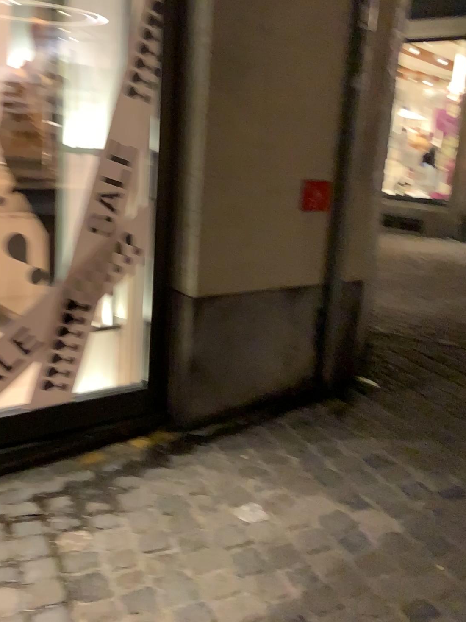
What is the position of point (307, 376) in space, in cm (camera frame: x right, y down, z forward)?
(32, 28, 293)

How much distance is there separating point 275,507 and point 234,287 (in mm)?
863

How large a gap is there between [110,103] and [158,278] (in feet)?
2.11

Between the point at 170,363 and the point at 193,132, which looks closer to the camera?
the point at 193,132

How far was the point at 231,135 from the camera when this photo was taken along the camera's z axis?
2.42 metres

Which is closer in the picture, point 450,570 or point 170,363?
point 450,570

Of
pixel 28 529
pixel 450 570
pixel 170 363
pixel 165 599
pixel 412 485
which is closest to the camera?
pixel 165 599

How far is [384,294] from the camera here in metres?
4.37

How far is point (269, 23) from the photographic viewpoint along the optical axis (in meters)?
2.39

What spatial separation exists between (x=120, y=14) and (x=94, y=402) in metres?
1.35

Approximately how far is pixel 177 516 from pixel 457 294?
9.75 ft

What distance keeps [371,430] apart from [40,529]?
4.02ft

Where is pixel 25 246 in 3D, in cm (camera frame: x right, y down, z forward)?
(-131, -40, 421)

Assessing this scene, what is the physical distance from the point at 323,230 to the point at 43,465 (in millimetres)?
1427

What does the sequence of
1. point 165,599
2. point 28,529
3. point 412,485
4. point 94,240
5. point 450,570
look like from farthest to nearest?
point 94,240
point 412,485
point 28,529
point 450,570
point 165,599

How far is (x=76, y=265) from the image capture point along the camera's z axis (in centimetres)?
228

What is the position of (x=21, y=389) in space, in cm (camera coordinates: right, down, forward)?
(-72, 27, 229)

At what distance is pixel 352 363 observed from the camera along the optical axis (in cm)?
309

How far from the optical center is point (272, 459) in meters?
2.36

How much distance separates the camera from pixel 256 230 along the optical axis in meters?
2.59

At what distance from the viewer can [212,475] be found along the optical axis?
225cm

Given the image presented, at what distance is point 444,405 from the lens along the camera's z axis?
106 inches
